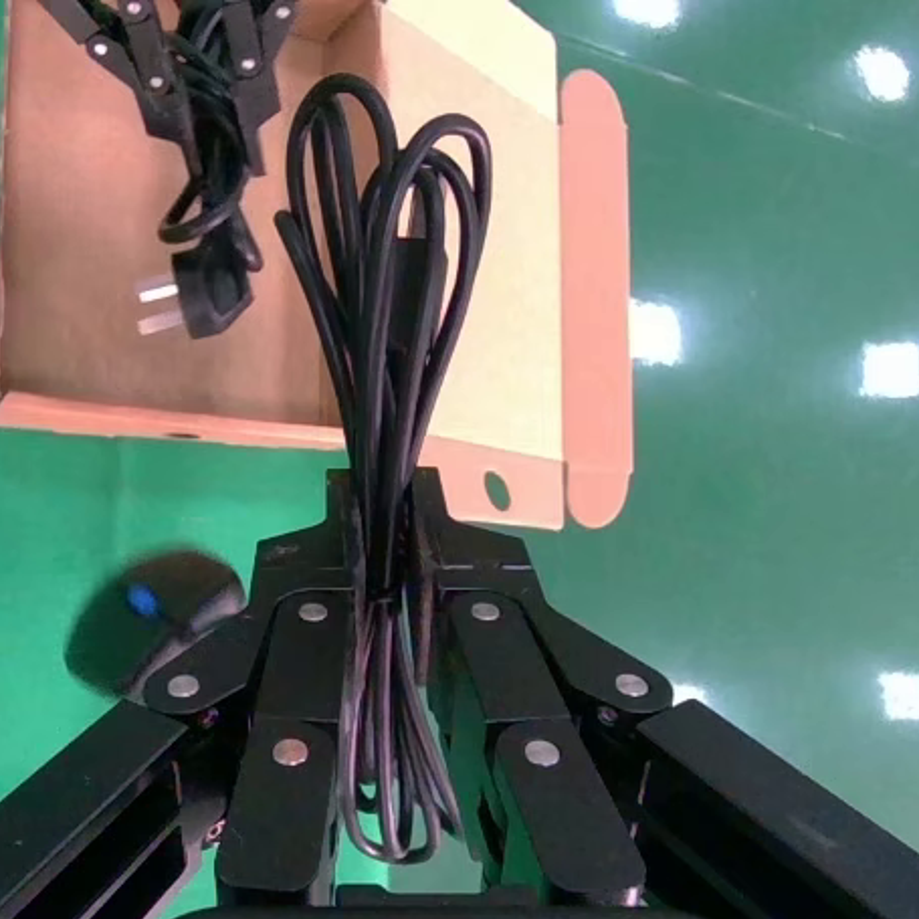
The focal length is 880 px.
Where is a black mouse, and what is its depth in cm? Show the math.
Pixel: (152, 610)
Edges: (79, 677), (216, 557)
Size in the image = √((216 - 79)² + (677 - 557)²) = 182 px
Physical size ≈ 8.6 cm
Depth = focal length · physical size / size in the image = 880 · 8.6 / 182 = 41.6 cm
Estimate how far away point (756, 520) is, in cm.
63.1
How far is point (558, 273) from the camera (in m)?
0.543
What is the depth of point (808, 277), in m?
0.679
